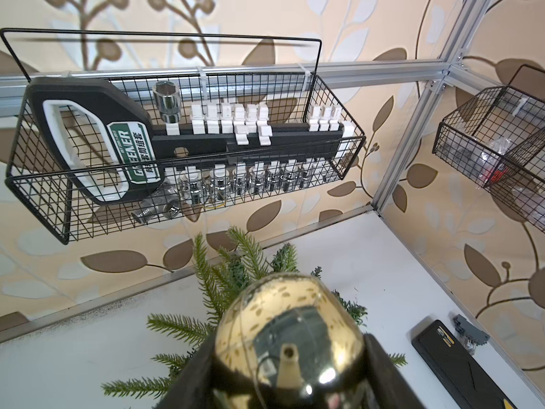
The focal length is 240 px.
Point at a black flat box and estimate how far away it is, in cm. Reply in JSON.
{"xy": [460, 369], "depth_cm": 49.3}
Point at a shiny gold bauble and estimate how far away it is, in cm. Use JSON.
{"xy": [289, 332], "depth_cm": 7.3}
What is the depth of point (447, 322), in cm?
58.1
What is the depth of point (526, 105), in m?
0.434
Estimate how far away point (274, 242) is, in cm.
68.7
